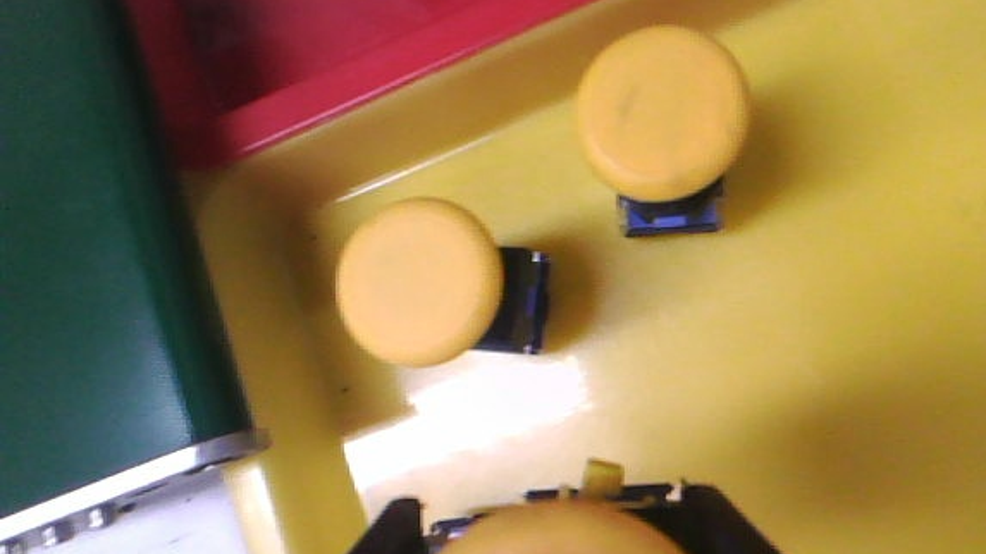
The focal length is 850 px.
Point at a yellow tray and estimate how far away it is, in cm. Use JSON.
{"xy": [869, 360], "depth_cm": 24.2}
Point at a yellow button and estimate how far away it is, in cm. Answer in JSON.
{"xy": [663, 98], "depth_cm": 18.3}
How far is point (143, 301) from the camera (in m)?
0.210
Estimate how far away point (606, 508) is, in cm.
9.4
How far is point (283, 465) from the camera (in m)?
0.250
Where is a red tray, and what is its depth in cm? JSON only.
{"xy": [265, 38], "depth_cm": 28.2}
